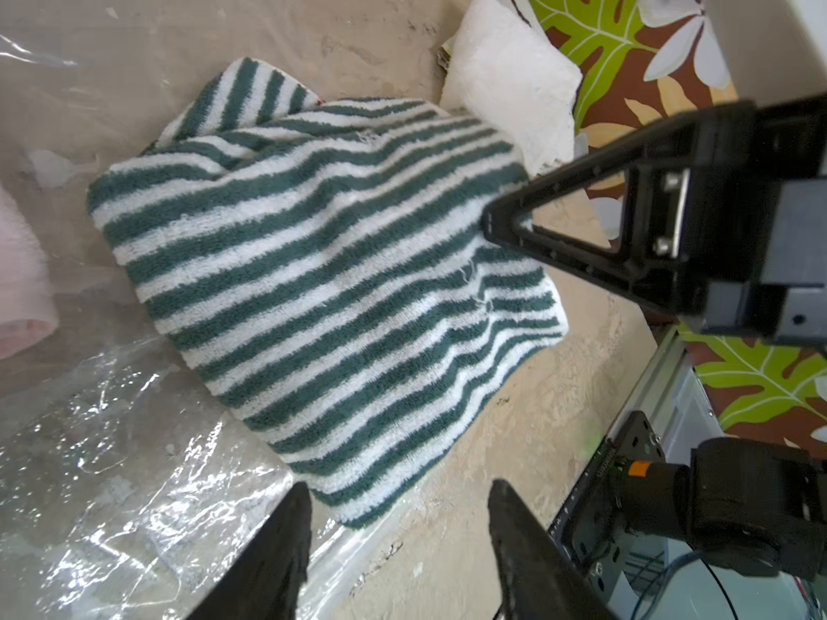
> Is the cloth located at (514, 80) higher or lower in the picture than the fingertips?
higher
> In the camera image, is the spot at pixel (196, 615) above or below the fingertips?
below
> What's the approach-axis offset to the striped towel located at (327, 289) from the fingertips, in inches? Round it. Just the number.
3
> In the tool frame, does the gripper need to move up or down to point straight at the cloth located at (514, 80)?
up
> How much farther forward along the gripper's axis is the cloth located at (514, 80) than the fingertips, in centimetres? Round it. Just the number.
38
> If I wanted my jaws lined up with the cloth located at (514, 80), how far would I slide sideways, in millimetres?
right 118
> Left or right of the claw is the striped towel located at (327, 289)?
left
